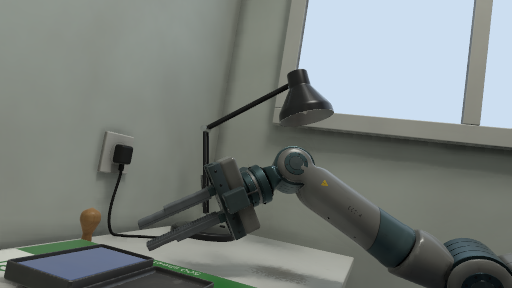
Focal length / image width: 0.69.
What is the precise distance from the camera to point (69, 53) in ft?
2.048

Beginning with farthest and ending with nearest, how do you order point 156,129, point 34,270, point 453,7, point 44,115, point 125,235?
point 453,7 > point 156,129 > point 125,235 > point 44,115 > point 34,270

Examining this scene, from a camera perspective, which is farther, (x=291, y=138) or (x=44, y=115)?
(x=291, y=138)

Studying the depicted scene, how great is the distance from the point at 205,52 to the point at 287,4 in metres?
0.345

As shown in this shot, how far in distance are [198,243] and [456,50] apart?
86.0cm

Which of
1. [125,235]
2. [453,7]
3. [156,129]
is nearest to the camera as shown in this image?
[125,235]

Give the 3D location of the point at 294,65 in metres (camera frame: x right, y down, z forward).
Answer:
(0.120, -0.244, 1.110)

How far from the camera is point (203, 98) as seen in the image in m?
1.084

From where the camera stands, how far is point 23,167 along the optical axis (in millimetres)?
570

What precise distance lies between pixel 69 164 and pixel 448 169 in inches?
36.17

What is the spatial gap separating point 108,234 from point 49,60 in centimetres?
37.9

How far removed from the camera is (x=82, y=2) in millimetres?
637

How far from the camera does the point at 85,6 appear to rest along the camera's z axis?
0.644 meters

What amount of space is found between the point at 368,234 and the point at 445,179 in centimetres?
51.2

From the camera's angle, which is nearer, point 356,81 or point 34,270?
point 34,270

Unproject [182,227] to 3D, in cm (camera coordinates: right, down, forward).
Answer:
(-11.9, 13.5, 57.8)

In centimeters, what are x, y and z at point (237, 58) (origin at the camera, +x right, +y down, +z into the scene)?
(-6.4, -29.4, 122.4)

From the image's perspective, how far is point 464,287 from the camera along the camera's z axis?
538 mm

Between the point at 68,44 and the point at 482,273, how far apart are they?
0.763 meters

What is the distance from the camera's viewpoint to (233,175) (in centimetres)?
57.9

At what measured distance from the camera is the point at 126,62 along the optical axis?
758 millimetres

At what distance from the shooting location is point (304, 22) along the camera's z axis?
44.74 inches

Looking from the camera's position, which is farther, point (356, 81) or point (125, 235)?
point (356, 81)
